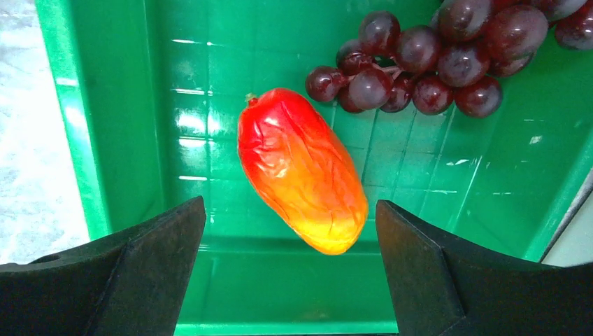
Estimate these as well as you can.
Could the gripper sweep through the whole left half of the photo and hit the part of the green tray @ (159, 62)?
Answer:
yes
Does nudging the dark round fruit @ (478, 97) on its left side, as the camera sees it, move it farther or closer, relative to the red-orange oblong fruit @ (297, 164)?
Answer:
farther
Sweeping your eyes right to left across the picture, which one do you see second, the dark round fruit @ (478, 97) or the red-orange oblong fruit @ (297, 164)?
Answer:
the red-orange oblong fruit
Which way must the camera pan, right or left, for the green tray @ (159, 62) to leave the frame without ever passing the middle?
Answer:
right
